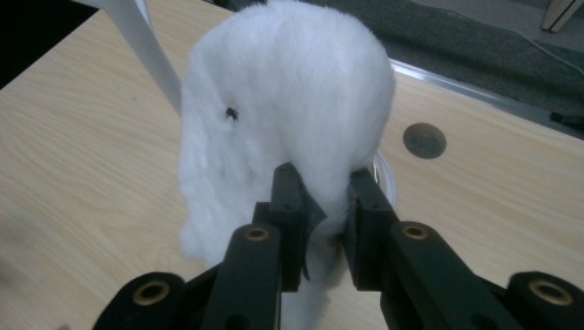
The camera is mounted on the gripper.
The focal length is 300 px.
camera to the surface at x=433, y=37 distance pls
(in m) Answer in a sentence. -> Measured from the camera, the surface at x=433, y=37 is 1.414 m away.
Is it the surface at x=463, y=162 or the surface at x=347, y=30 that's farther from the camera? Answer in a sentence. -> From the camera's viewpoint, the farther of the surface at x=463, y=162 and the surface at x=347, y=30 is the surface at x=463, y=162.
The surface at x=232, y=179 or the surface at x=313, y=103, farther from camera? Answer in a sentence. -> Comparing the surface at x=232, y=179 with the surface at x=313, y=103, the object at greater depth is the surface at x=232, y=179.
